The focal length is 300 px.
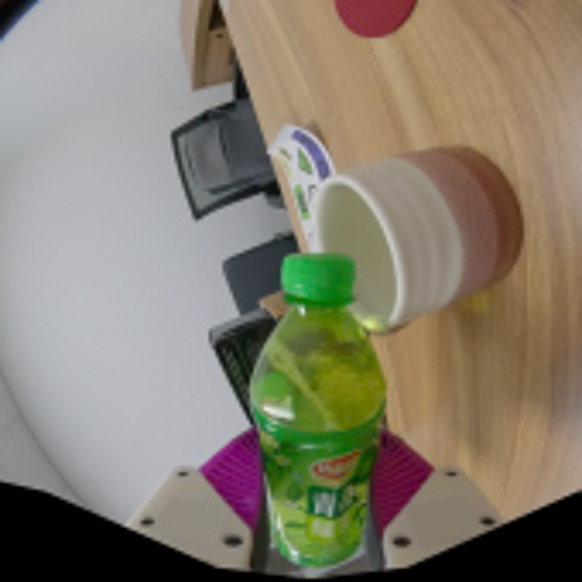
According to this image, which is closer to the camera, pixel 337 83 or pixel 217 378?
pixel 337 83

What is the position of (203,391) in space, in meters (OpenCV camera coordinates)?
(-0.478, 0.536, 1.502)

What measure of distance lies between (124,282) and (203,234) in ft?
1.54

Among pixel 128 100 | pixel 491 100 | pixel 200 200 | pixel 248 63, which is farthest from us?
pixel 128 100

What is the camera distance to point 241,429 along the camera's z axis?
5.182 feet

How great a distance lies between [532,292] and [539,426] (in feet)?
0.30

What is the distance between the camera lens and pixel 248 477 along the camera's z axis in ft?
0.30

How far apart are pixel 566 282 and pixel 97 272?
163.7cm

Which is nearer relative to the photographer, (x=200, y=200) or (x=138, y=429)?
(x=200, y=200)

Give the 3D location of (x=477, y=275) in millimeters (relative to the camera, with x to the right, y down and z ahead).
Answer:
(81, -8, 113)

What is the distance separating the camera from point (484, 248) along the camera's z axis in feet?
0.35

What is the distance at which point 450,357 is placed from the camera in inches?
8.07

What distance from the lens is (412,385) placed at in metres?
0.28

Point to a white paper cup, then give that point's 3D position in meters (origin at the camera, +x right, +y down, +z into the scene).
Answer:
(419, 227), at (0.046, -0.023, 0.099)

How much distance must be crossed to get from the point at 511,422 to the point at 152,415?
5.556 feet

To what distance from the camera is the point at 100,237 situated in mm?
1274

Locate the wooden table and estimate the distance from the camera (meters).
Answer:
(563, 337), 0.101 meters

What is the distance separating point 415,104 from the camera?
14.3cm

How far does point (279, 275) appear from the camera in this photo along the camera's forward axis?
4.078 feet

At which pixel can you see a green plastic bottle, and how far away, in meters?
(320, 398), 0.091 meters
